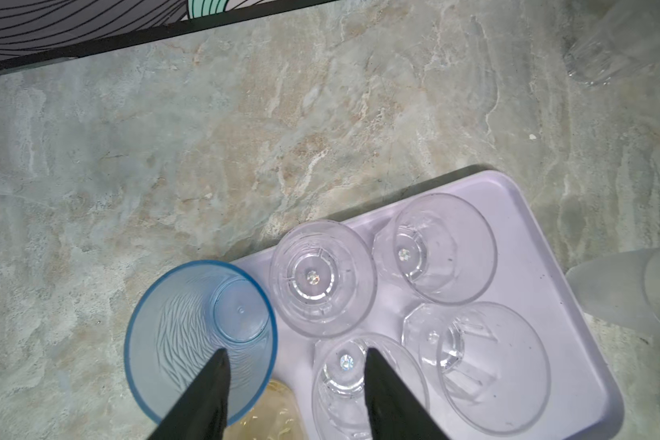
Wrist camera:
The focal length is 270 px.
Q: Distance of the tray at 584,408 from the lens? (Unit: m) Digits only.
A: 0.274
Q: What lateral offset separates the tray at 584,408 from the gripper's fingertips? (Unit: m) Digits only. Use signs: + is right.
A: 0.295
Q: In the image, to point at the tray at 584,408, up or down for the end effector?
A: down
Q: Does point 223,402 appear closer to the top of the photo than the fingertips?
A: no
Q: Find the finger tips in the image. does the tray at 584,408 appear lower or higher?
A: lower
